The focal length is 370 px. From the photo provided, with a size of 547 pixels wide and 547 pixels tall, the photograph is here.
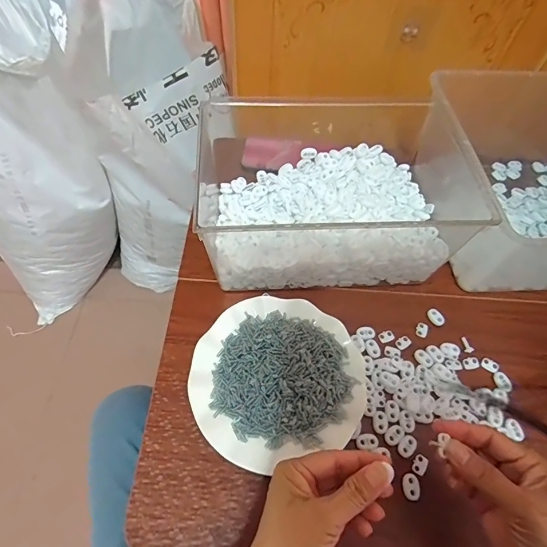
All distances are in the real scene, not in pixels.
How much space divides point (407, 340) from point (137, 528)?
34.3cm

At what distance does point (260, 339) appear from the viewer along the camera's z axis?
0.41m

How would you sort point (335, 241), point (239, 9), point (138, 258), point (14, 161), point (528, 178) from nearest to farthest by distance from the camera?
point (335, 241), point (239, 9), point (528, 178), point (14, 161), point (138, 258)

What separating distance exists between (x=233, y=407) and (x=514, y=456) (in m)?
0.25

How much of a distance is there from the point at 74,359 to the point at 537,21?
1.38 meters

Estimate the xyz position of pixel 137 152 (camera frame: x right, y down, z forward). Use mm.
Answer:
(-230, -205, 629)

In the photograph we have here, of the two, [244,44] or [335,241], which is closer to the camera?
[335,241]

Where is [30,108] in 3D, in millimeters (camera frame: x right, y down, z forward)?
(-427, -289, 654)

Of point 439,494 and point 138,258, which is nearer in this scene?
point 439,494

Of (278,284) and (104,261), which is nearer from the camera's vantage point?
(278,284)

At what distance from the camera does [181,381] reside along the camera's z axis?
415mm

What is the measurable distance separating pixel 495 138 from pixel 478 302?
0.35m

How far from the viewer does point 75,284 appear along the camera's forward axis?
3.160 feet

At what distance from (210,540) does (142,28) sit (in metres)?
0.89

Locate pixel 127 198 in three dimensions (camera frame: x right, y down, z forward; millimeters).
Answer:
(-309, -159, 788)

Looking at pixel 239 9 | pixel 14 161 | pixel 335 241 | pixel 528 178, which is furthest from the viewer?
pixel 14 161

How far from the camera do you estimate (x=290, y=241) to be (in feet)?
1.49

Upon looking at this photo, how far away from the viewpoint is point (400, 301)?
0.48 metres

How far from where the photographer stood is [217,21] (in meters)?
0.65

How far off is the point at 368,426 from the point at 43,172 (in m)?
0.76

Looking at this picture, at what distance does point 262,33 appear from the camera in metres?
0.52

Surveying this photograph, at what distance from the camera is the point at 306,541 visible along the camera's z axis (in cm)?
25.2

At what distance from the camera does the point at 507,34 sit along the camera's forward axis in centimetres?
51.8
